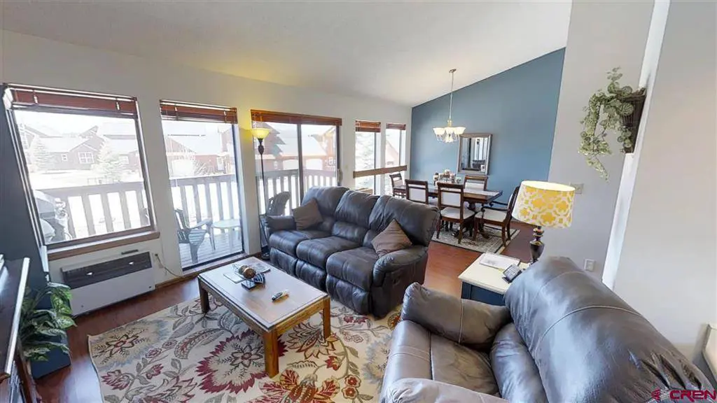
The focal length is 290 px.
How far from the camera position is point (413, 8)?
2717 millimetres

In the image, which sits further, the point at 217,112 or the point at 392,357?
the point at 217,112

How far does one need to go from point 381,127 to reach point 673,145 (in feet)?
15.9

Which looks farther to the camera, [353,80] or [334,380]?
[353,80]

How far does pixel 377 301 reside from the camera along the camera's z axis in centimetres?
254

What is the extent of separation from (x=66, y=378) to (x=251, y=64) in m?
3.16

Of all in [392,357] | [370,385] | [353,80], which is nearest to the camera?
[392,357]

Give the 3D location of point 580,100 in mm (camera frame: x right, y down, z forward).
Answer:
(2054, -938, 2674)

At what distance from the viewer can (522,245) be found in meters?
4.38

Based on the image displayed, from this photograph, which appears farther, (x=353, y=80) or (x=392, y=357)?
(x=353, y=80)

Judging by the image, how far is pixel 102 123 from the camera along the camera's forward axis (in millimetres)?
2746

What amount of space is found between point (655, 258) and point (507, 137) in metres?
4.50

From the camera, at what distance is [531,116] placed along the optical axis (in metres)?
5.32

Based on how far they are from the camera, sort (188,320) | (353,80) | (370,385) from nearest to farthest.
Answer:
(370,385) < (188,320) < (353,80)

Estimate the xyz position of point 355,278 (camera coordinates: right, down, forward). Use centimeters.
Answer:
(-3, 70, 260)

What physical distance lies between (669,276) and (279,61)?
372 centimetres

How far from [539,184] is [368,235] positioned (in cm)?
173

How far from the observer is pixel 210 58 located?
2.99 meters

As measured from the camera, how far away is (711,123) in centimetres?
142

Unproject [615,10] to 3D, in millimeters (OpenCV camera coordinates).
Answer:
(2195, -1634, 2461)

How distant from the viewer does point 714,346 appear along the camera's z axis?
4.75 ft

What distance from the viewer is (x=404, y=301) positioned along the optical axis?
1.77m

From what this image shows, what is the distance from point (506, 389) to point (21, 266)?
264cm
